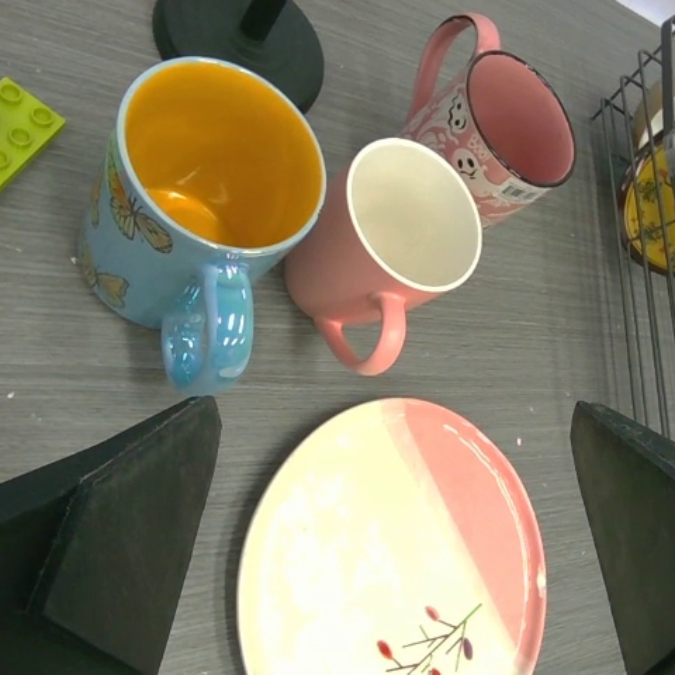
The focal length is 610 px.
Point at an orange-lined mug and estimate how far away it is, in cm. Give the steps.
Pixel: (221, 148)
Edge pixels: (140, 324), (260, 76)
Apparent span = sqrt((260 - 140)^2 + (324 - 76)^2) = 276 px
Real span ≈ 13.0 cm
Depth = focal length * real span / apparent span = 610 * 13.0 / 276 = 28.7 cm
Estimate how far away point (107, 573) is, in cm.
9.4
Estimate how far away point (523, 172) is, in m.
0.380
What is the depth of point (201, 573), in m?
0.299
